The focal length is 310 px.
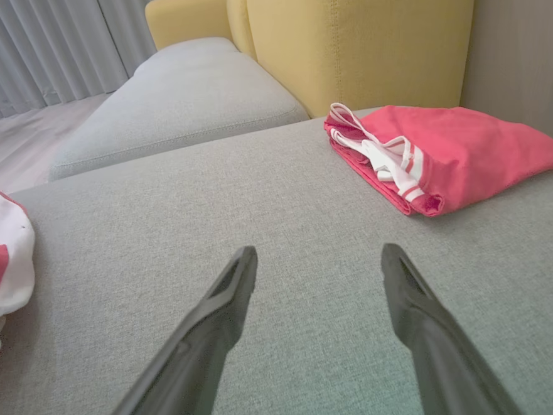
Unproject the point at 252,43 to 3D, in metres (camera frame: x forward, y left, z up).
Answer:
(1.637, 0.115, 0.828)

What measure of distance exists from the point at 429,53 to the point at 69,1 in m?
3.803

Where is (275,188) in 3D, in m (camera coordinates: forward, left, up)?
(0.300, 0.001, 0.018)

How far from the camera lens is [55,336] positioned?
20.2cm

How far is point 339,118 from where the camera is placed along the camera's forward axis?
1.110 feet

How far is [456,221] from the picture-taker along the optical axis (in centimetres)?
22.5

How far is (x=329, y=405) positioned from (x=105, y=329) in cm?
14.6

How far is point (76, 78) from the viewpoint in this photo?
3.525 meters

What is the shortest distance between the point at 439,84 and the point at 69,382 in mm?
730

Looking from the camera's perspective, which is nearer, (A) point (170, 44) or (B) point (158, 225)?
(B) point (158, 225)

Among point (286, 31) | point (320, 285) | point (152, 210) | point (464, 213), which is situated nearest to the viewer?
point (320, 285)

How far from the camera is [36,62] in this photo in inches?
133.24

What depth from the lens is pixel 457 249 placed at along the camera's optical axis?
8.04 inches

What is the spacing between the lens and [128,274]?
235 mm

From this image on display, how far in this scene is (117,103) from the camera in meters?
0.891

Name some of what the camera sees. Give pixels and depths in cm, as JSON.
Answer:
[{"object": "cushion", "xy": [402, 51], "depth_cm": 57.5}]

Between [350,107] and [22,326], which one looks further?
[350,107]

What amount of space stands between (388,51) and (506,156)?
1.306 feet
